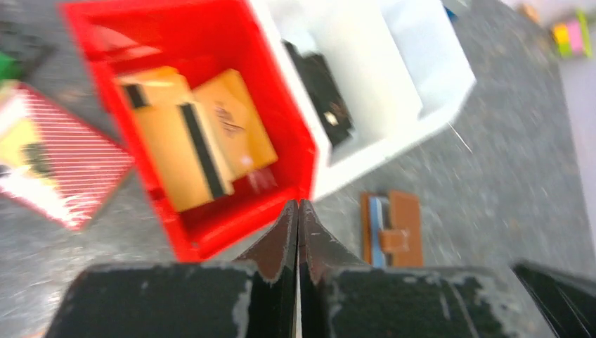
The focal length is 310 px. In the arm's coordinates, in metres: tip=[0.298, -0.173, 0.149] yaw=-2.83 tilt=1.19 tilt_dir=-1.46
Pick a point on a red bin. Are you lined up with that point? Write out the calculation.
Red bin: at (199, 36)
Spot straight below the gripper: (243, 223)
Offset right in the picture ≈ -0.043 m
Offset up in the picture ≈ 0.150 m
Picture right, in the arm's axes = (cos(yaw), sin(yaw)) = (cos(-2.83), sin(-2.83)) = (-0.952, -0.307)
Picture up, in the arm's axes = (-sin(yaw), cos(yaw)) = (0.307, -0.952)
Move = offset right × picture right + offset up × picture up = -0.043 × (-0.952, -0.307) + 0.150 × (0.307, -0.952) = (0.087, -0.130) m
New position = tip + move = (0.298, -0.173) + (0.087, -0.130) = (0.385, -0.303) m
Length of the move = √(0.087² + (-0.130)²) = 0.156 m
Lined up (within 0.02 m)? 0.156 ≥ 0.02, so no
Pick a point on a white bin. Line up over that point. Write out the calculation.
White bin: at (342, 31)
Spot straight below the gripper: (243, 223)
Offset right in the picture ≈ 0.093 m
Offset up in the picture ≈ 0.198 m
Picture right, in the arm's axes = (cos(yaw), sin(yaw)) = (cos(-2.83), sin(-2.83)) = (-0.952, -0.307)
Picture up, in the arm's axes = (-sin(yaw), cos(yaw)) = (0.307, -0.952)
Move = offset right × picture right + offset up × picture up = 0.093 × (-0.952, -0.307) + 0.198 × (0.307, -0.952) = (-0.028, -0.217) m
New position = tip + move = (0.298, -0.173) + (-0.028, -0.217) = (0.270, -0.390) m
Length of the move = √((-0.028)² + (-0.217)²) = 0.219 m
Lined up before the move (within 0.02 m)? 0.219 ≥ 0.02, so no
